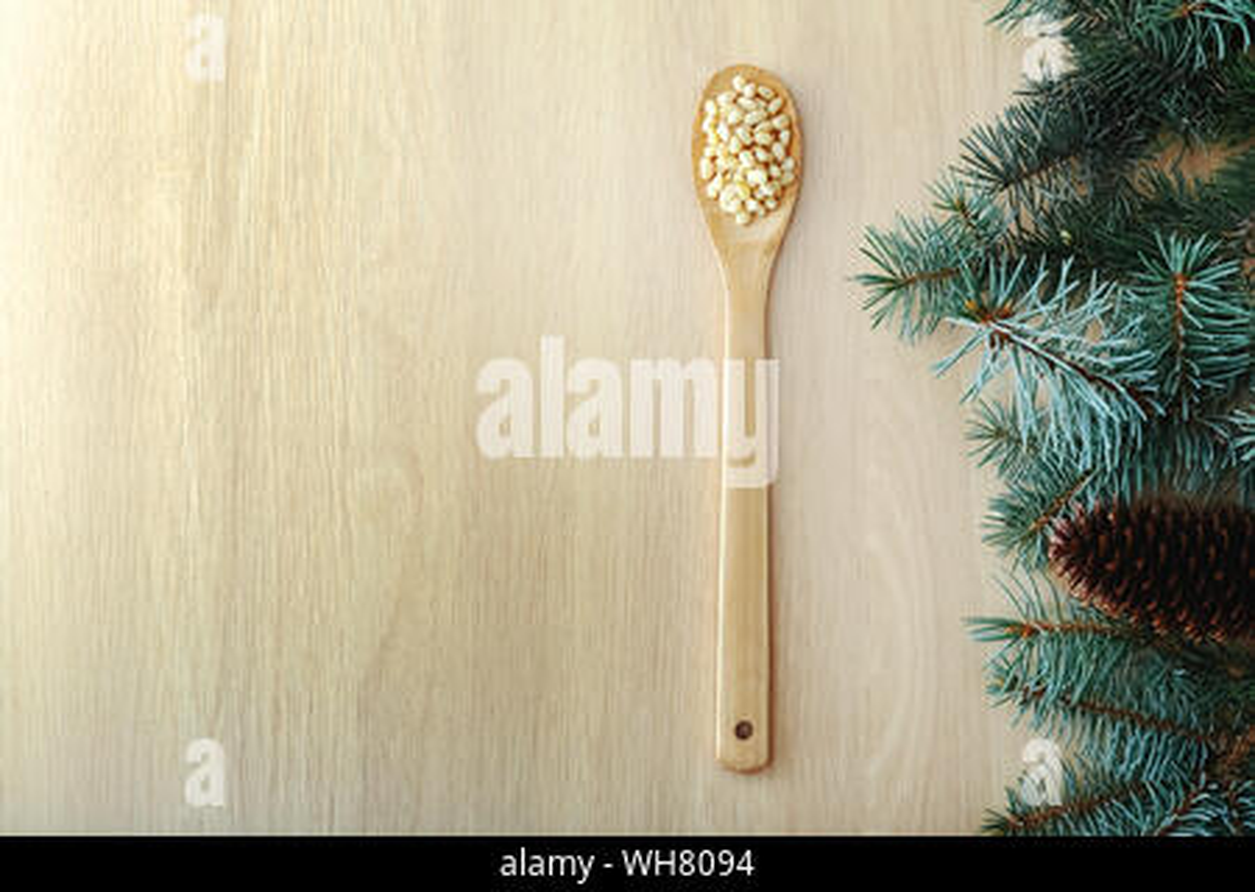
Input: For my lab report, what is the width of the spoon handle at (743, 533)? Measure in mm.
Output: About 19 mm
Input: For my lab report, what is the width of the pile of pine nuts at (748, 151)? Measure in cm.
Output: About 4 cm
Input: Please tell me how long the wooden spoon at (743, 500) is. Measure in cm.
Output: About 30 cm
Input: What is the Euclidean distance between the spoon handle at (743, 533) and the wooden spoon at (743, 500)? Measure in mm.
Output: About 14 mm
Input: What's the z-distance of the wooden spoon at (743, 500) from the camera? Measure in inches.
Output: About 24 in
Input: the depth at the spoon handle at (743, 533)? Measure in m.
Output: About 0.61 m
